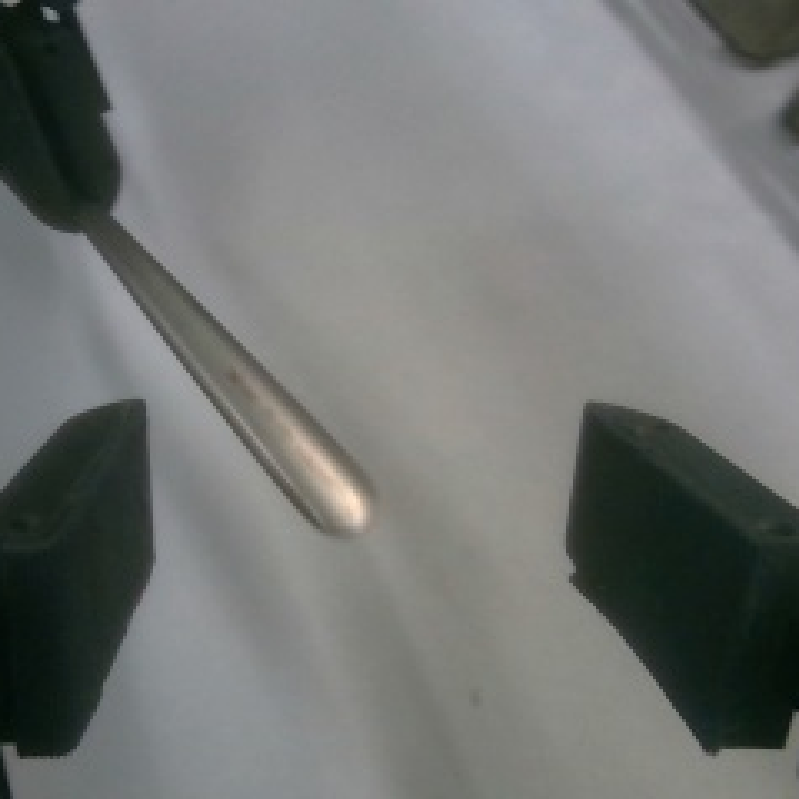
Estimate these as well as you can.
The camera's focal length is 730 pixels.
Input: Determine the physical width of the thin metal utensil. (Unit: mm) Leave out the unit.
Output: 11
